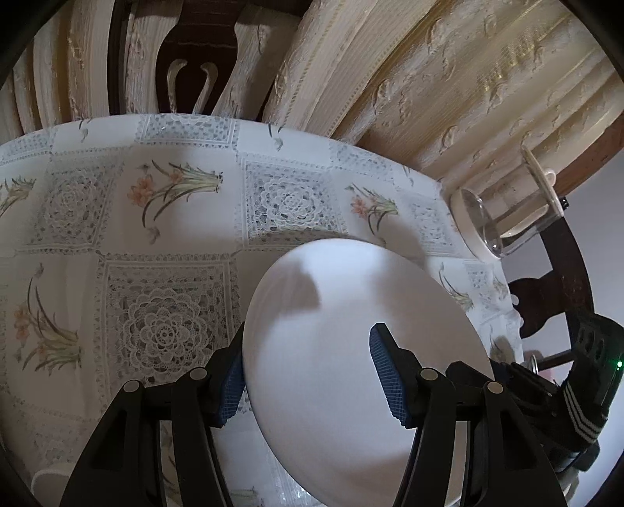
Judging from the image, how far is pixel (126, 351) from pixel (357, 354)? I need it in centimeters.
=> 15.3 cm
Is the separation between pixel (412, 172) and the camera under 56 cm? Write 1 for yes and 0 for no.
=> 1
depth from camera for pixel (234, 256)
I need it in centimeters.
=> 16.3 cm
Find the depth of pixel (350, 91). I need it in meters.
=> 0.334 m
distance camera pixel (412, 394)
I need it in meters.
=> 0.069 m
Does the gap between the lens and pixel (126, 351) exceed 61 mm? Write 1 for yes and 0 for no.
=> 1
